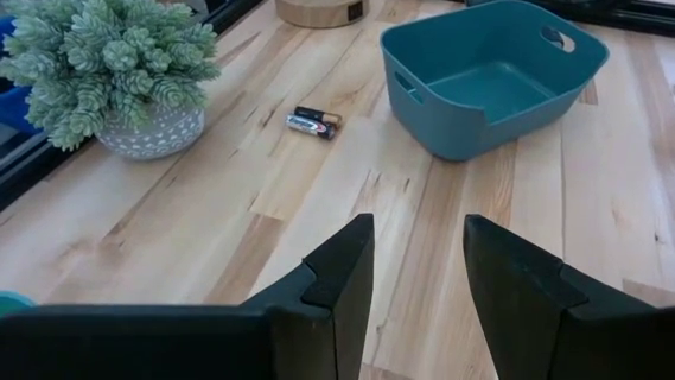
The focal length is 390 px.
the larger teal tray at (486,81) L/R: right
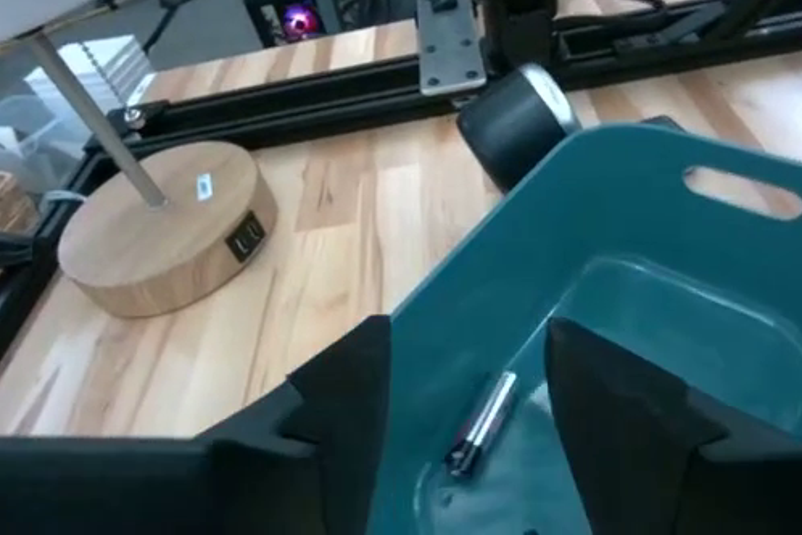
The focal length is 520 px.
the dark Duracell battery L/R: right
